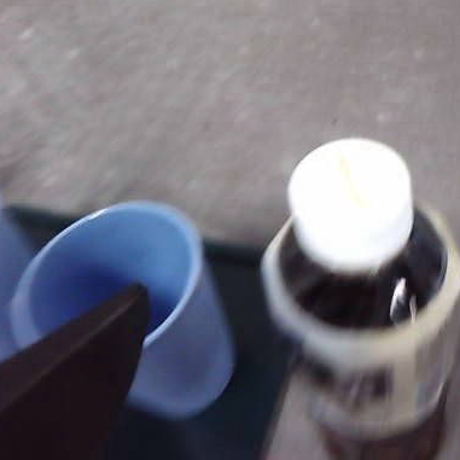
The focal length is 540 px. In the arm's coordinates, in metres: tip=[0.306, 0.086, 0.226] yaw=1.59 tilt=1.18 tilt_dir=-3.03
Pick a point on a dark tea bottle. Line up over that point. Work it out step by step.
Dark tea bottle: at (365, 272)
Where the gripper would land: (339, 369)
Offset right in the picture ≈ 0.011 m
Offset up in the picture ≈ 0.014 m
Picture right, in the arm's axes = (cos(yaw), sin(yaw)) = (cos(1.59), sin(1.59)) = (-0.019, 1.000)
Picture up, in the arm's axes = (-sin(yaw), cos(yaw)) = (-1.000, -0.019)
Move = offset right × picture right + offset up × picture up = 0.011 × (-0.019, 1.000) + 0.014 × (-1.000, -0.019) = (-0.014, 0.011) m
Goal = tip + move = (0.306, 0.086) + (-0.014, 0.011) = (0.292, 0.097) m
Distance to move = √((-0.014)² + 0.011²) = 0.018 m
Lined up before moving (within 0.02 m)? 0.018 < 0.02, so yes
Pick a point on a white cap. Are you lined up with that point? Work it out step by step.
White cap: at (351, 187)
Where the gripper would land: (339, 369)
Offset right in the picture ≈ 0.010 m
Offset up in the picture ≈ 0.025 m
Picture right, in the arm's axes = (cos(yaw), sin(yaw)) = (cos(1.59), sin(1.59)) = (-0.019, 1.000)
Picture up, in the arm's axes = (-sin(yaw), cos(yaw)) = (-1.000, -0.019)
Move = offset right × picture right + offset up × picture up = 0.010 × (-0.019, 1.000) + 0.025 × (-1.000, -0.019) = (-0.025, 0.010) m
Goal = tip + move = (0.306, 0.086) + (-0.025, 0.010) = (0.281, 0.096) m
Distance to move = √((-0.025)² + 0.010²) = 0.027 m
Lined up (within 0.02 m)? 0.027 ≥ 0.02, so no
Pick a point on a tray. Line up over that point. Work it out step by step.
Tray: at (231, 430)
Where the gripper would land: (339, 369)
Offset right in the picture ≈ -0.081 m
Offset up in the picture ≈ 0.045 m (as if seen from straight overhead; perspective puts the point's pixel below the landing spot)
Picture right, in the arm's axes = (cos(yaw), sin(yaw)) = (cos(1.59), sin(1.59)) = (-0.019, 1.000)
Picture up, in the arm's axes = (-sin(yaw), cos(yaw)) = (-1.000, -0.019)
Move = offset right × picture right + offset up × picture up = -0.081 × (-0.019, 1.000) + 0.045 × (-1.000, -0.019) = (-0.043, -0.082) m
Goal = tip + move = (0.306, 0.086) + (-0.043, -0.082) = (0.263, 0.004) m
Distance to move = √((-0.043)² + (-0.082)²) = 0.093 m
Lined up before moving (within 0.02 m)? 0.093 ≥ 0.02, so no
